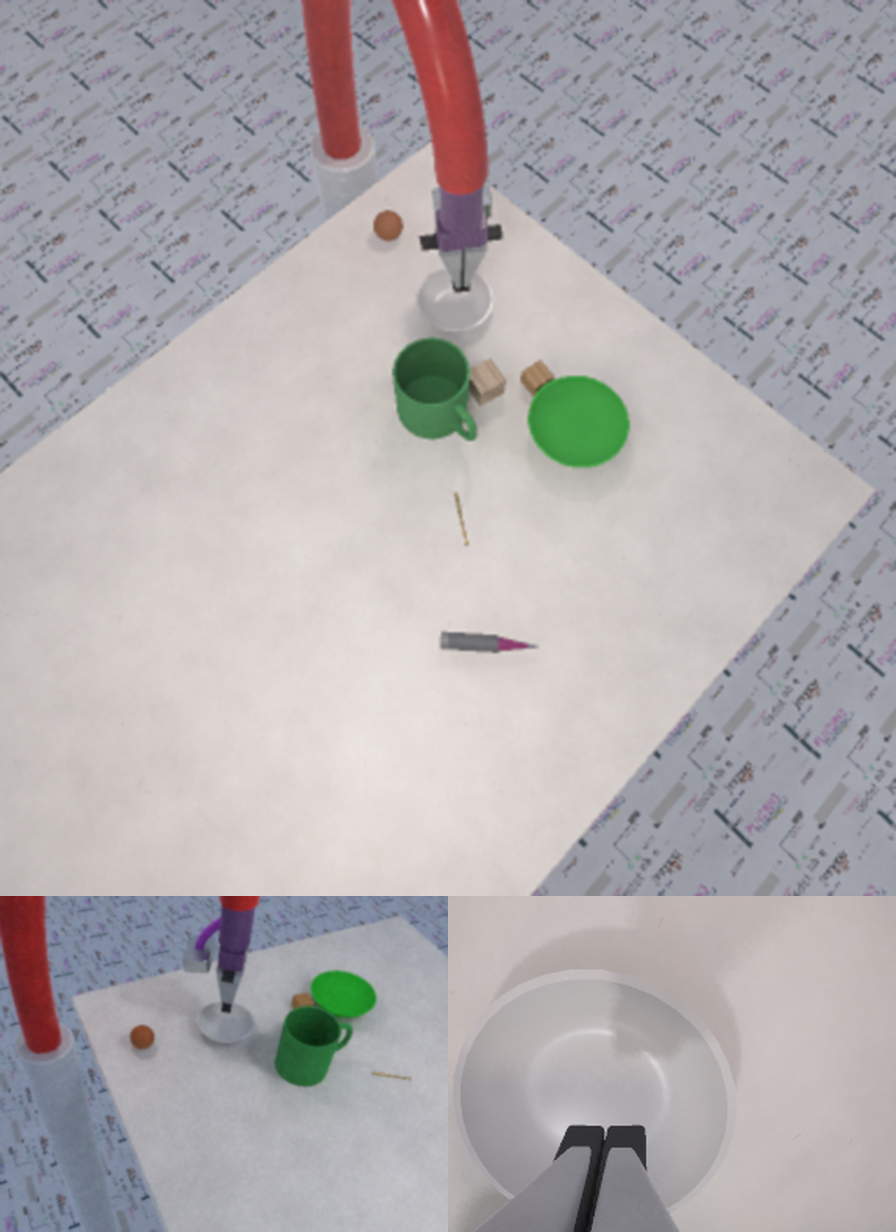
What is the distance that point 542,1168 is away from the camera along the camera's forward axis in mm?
128

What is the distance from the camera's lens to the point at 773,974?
12.4 cm

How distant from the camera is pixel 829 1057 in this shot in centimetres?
13.6

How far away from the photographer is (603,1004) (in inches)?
4.37

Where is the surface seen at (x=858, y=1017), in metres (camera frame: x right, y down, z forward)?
(0.080, -0.018, 0.133)

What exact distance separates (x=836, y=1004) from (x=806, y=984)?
0.66 inches

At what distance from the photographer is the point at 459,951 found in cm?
10.9

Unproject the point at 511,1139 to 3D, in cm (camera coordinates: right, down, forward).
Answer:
(-6.1, 3.0, 12.3)

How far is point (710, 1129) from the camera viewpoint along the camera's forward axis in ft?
0.400

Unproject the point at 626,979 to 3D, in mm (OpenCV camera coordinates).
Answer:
(-13, -25, 99)

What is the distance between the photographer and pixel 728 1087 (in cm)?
11.2

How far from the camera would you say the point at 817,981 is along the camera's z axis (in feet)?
0.416

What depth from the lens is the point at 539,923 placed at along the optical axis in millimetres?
110
